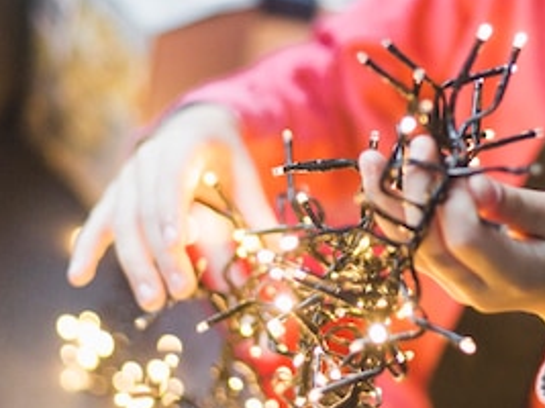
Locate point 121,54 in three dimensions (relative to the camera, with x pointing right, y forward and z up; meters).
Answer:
(-0.14, 1.15, 0.14)

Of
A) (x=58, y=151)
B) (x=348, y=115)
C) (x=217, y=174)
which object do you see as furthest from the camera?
(x=58, y=151)

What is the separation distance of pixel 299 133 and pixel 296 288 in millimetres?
373

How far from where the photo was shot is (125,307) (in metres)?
0.78

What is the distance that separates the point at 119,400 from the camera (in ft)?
2.33

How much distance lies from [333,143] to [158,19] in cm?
22

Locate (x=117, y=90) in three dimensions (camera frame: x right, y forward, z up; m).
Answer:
(-0.15, 1.17, 0.11)

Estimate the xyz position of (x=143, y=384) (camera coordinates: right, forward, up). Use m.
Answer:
(-0.07, 0.70, -0.10)

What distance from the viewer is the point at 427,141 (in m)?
0.55

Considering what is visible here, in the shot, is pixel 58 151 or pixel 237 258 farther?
pixel 58 151

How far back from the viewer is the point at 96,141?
1184 mm

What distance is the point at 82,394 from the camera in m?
1.02

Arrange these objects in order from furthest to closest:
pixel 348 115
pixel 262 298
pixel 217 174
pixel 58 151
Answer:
pixel 58 151 → pixel 348 115 → pixel 217 174 → pixel 262 298

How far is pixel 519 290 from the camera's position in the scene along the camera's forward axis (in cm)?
61

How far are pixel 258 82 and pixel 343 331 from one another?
0.39 m

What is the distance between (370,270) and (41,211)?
2.12 ft

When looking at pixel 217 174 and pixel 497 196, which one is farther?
pixel 217 174

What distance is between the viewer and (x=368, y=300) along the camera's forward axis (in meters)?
0.58

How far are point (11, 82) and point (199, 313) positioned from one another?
49 cm

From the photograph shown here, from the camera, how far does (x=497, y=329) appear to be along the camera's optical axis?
2.98 ft

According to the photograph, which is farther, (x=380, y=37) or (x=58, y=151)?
(x=58, y=151)

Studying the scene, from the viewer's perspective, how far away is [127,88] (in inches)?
45.7

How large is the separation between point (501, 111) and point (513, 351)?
20cm
